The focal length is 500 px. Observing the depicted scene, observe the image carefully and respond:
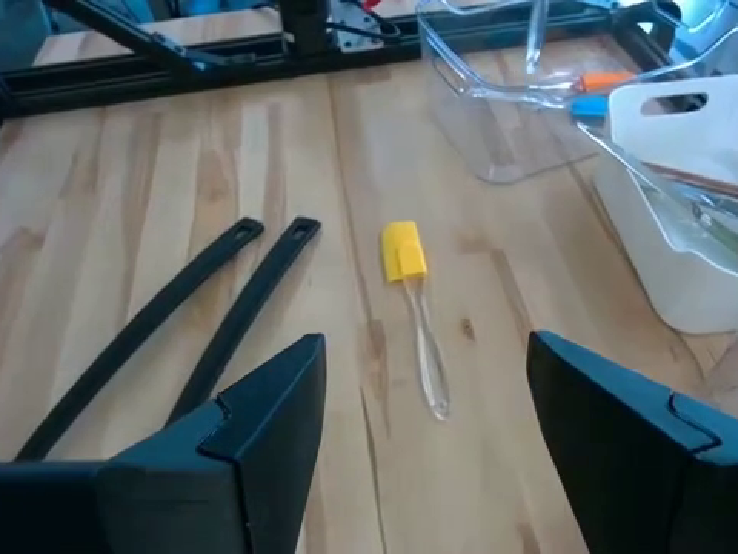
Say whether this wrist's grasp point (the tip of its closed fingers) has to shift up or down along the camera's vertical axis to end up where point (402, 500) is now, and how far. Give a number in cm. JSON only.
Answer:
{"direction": "down", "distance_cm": 11.7}

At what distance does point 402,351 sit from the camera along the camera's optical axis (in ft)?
1.184

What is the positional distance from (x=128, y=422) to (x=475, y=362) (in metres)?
0.243

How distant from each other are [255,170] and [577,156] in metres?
0.310

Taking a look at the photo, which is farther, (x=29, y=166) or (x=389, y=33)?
(x=389, y=33)

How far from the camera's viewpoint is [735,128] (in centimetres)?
40.8

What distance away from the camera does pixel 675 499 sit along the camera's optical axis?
61 mm

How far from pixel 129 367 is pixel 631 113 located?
435 mm

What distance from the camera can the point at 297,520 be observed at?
0.086 metres

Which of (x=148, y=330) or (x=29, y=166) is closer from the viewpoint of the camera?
(x=148, y=330)

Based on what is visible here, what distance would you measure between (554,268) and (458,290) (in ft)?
0.261

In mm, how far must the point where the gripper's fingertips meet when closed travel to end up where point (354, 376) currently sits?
251

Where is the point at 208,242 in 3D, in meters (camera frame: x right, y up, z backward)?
(-0.139, 0.030, -0.440)

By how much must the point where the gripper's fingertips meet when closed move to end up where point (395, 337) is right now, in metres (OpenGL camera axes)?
(0.005, -0.027, -0.260)

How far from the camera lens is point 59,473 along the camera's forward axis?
0.117ft

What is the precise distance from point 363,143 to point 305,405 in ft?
1.460

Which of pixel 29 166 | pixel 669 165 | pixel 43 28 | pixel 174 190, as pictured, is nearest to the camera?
pixel 669 165

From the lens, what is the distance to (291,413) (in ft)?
0.259

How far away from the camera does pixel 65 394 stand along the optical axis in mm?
363

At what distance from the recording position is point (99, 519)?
0.036 m

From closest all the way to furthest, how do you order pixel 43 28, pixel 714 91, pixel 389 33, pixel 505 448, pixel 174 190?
1. pixel 505 448
2. pixel 714 91
3. pixel 174 190
4. pixel 389 33
5. pixel 43 28

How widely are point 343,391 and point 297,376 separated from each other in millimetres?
270

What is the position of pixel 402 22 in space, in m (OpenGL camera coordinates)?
(0.041, 0.310, -0.603)

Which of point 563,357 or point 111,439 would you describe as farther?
point 111,439

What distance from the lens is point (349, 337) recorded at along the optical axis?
37.2 cm

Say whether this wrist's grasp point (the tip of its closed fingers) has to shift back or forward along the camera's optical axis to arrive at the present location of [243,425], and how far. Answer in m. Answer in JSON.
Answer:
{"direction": "back", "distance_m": 0.042}

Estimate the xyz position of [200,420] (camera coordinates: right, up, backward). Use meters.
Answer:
(-0.023, -0.020, -0.069)
